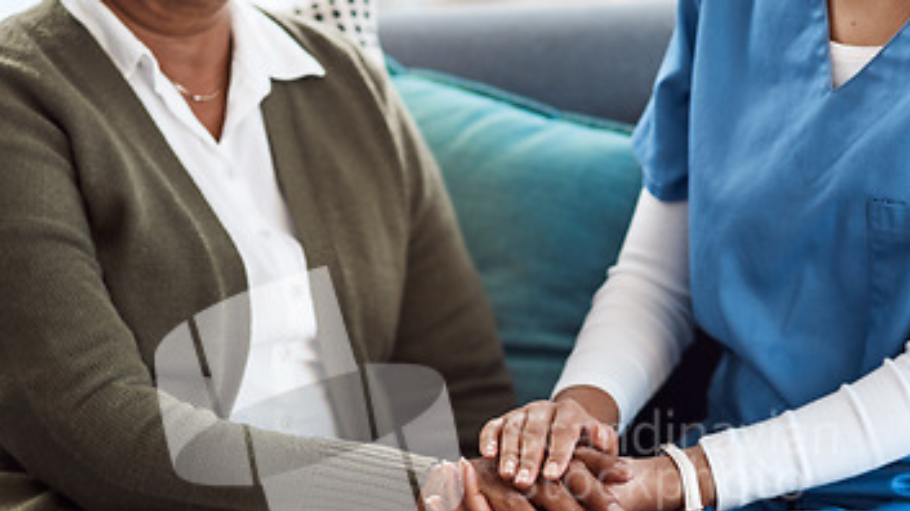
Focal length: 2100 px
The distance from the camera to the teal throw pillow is 281 centimetres.
